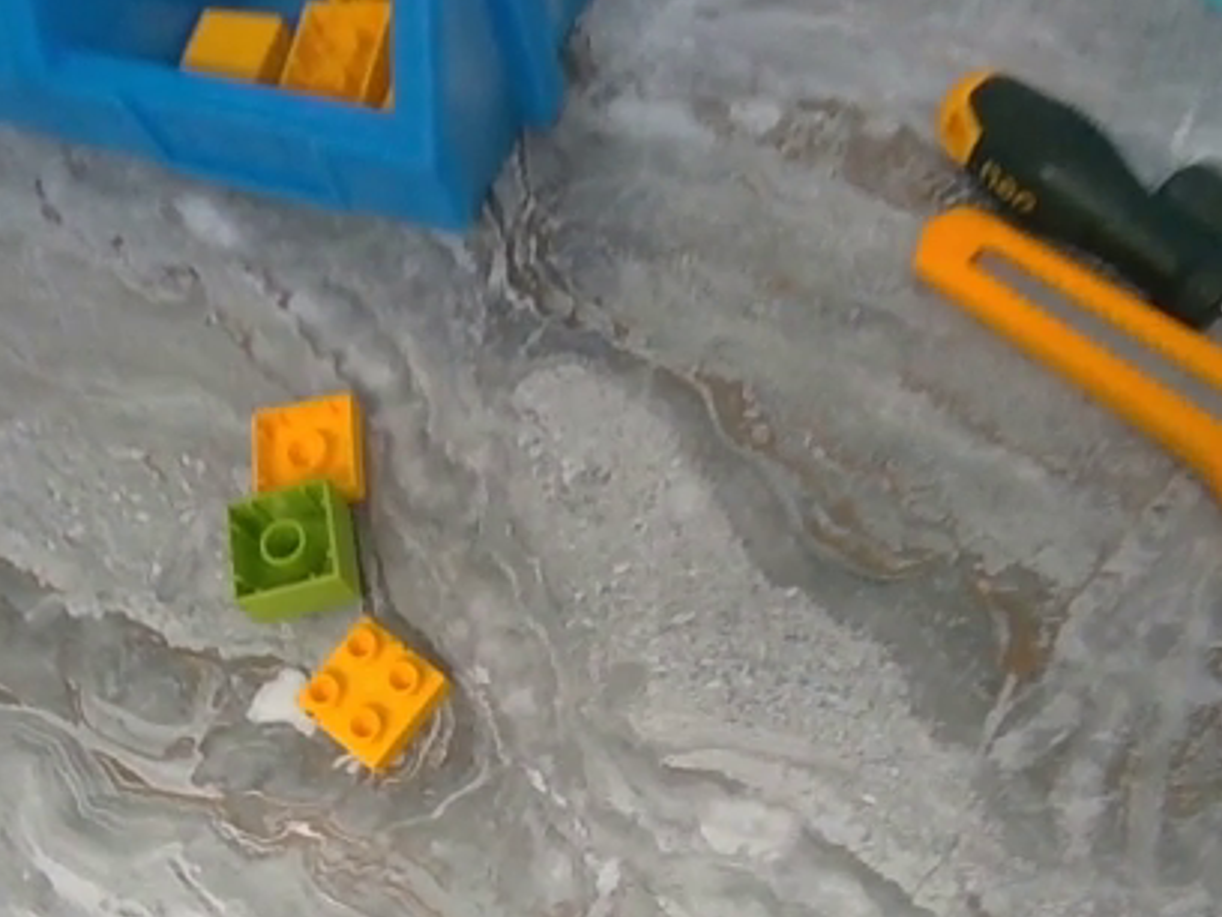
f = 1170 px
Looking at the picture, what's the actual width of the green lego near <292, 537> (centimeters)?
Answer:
3.5 centimeters
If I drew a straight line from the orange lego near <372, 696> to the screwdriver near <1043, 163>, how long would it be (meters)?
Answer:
0.232 meters
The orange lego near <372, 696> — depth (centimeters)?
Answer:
31.9 centimeters
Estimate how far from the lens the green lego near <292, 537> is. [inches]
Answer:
13.2 inches
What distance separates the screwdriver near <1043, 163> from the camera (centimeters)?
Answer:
31.4 centimeters
